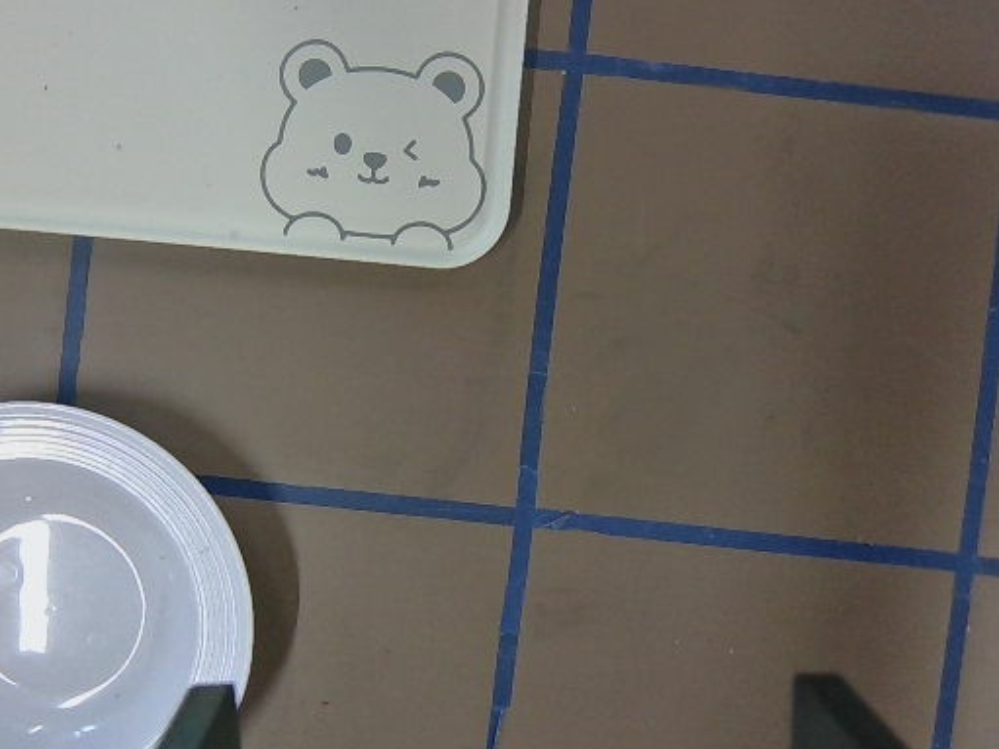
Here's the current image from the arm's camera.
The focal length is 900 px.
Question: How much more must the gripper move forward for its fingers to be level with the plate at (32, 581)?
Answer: Approx. 30.6 centimeters.

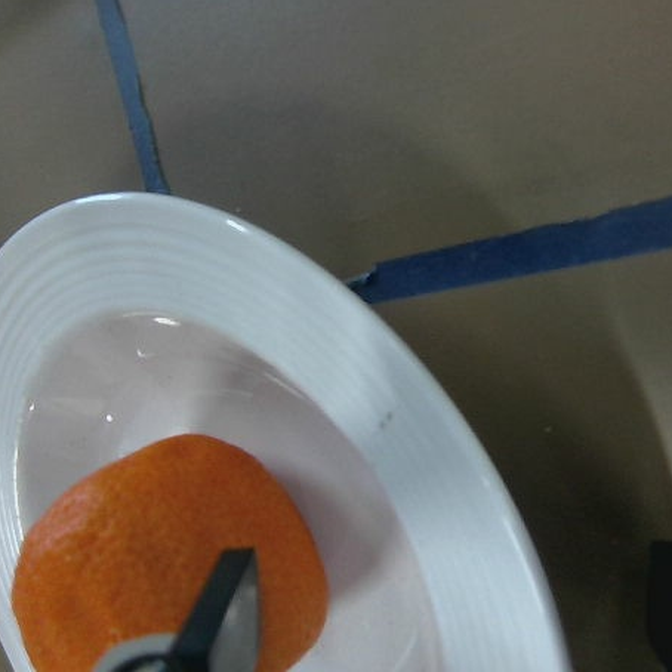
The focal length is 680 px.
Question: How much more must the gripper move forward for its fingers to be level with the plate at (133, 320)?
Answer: Approx. 3.0 centimeters.

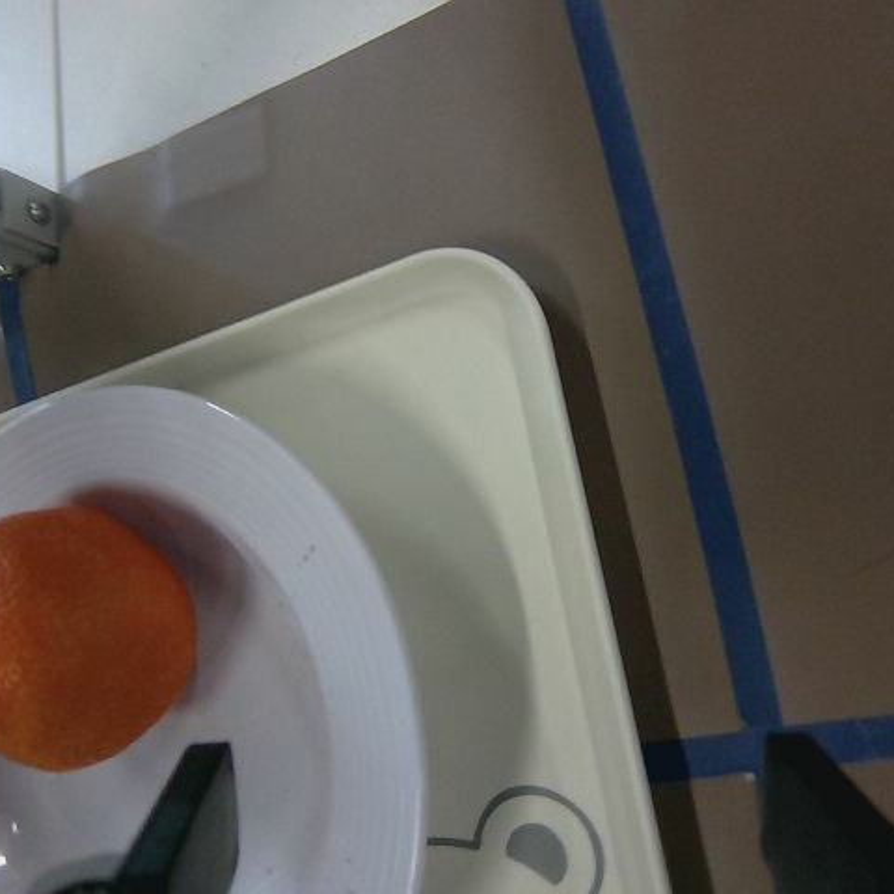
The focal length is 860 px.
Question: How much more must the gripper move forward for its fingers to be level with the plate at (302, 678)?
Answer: Approx. 10.7 centimeters.

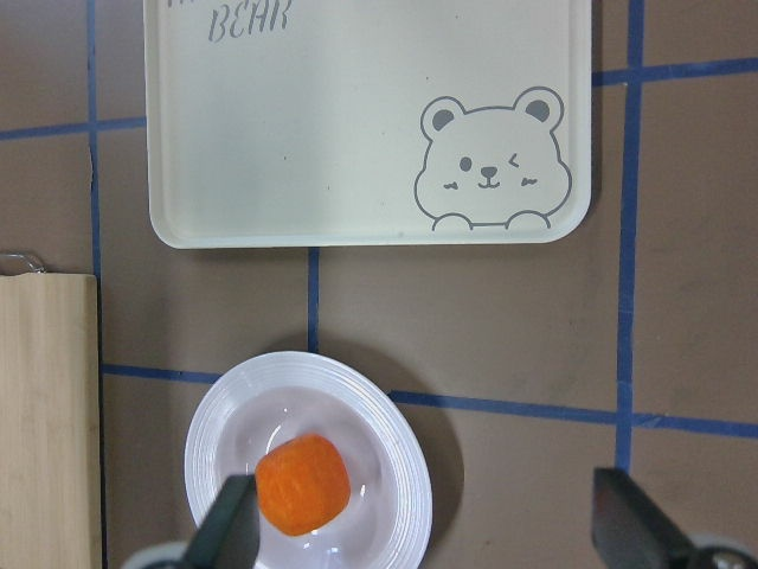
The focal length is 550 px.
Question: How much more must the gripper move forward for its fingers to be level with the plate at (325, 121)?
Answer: Approx. 30.8 centimeters.

